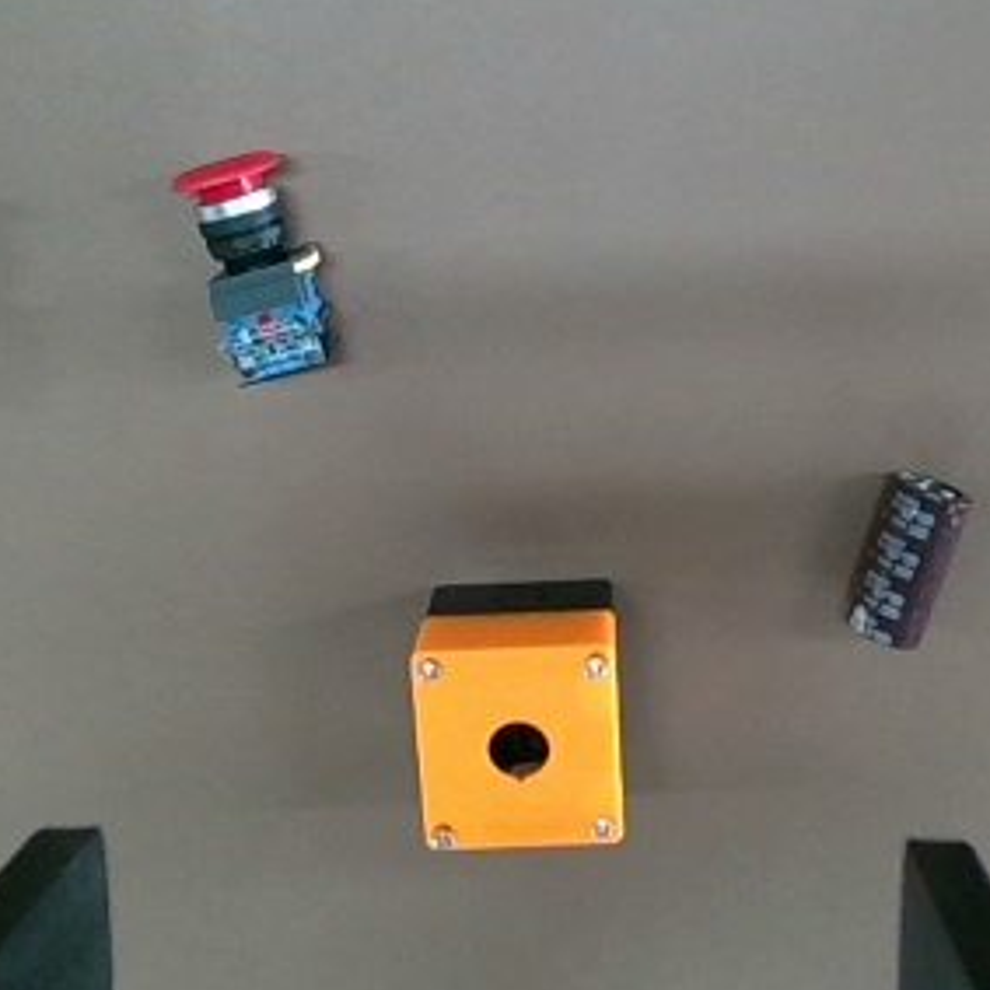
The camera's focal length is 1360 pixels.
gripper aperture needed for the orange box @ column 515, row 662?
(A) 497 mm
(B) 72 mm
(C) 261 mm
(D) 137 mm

B

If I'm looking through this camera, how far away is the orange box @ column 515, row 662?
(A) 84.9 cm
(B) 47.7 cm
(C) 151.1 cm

B

